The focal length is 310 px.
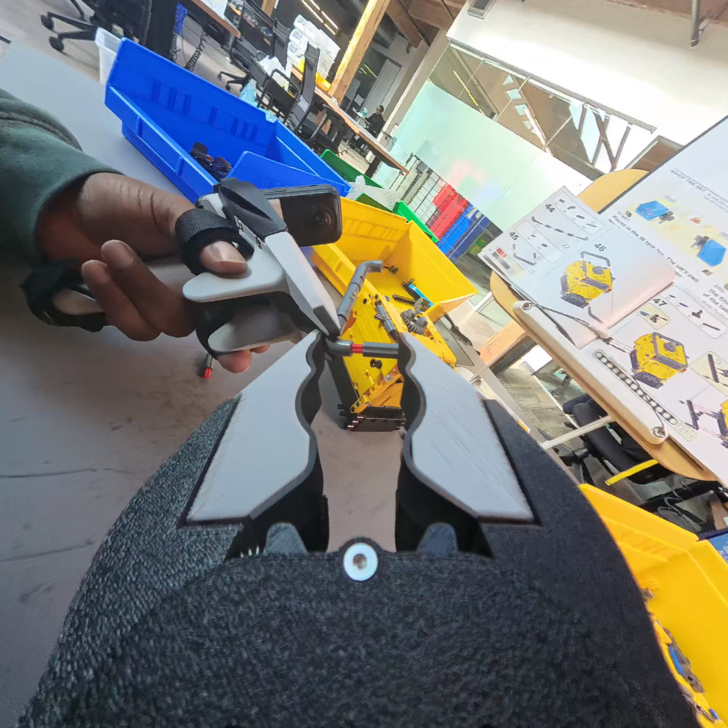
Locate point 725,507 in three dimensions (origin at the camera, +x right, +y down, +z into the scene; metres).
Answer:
(1.695, 0.672, 1.434)

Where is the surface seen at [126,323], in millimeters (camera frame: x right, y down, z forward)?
(-132, -22, 170)

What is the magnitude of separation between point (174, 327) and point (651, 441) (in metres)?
0.47

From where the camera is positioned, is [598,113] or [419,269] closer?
[419,269]

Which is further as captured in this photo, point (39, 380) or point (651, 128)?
point (651, 128)

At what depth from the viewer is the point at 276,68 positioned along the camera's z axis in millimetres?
1969

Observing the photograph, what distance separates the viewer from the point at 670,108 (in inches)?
116.01

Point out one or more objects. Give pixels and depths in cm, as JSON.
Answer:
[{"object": "tabletop", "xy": [98, 425], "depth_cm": 18.0}]

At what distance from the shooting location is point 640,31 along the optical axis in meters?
3.14

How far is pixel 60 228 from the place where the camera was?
0.17m

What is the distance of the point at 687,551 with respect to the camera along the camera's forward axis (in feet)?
1.26

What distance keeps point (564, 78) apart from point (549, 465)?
5443 millimetres

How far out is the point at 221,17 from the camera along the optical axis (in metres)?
1.91

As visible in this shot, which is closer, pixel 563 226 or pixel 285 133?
pixel 563 226

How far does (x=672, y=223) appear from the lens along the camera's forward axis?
36.3 centimetres

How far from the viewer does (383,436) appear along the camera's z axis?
12.63 inches

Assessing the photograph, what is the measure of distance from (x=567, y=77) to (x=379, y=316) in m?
5.28

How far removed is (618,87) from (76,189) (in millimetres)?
5077
